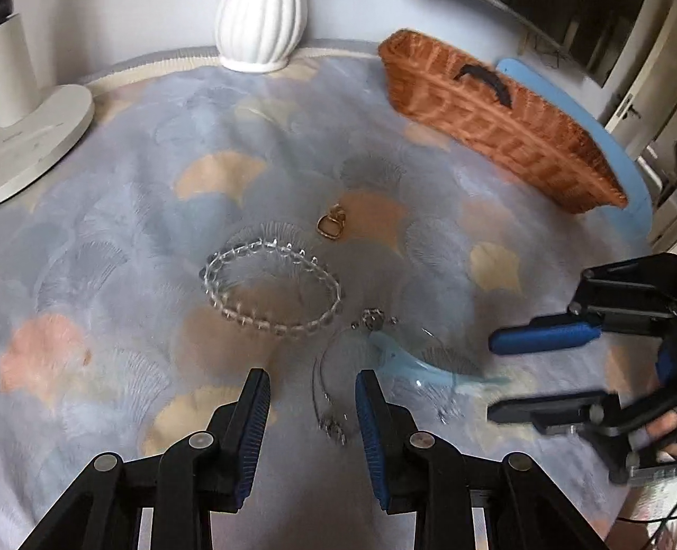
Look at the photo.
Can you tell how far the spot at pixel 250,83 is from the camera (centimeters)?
26.0 cm
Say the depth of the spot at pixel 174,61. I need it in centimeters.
25.3 cm
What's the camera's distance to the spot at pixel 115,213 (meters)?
0.151 m
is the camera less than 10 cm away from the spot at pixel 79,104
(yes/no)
no
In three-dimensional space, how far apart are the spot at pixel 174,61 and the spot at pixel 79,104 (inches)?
4.7 in
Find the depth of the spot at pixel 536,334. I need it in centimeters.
13.5 cm
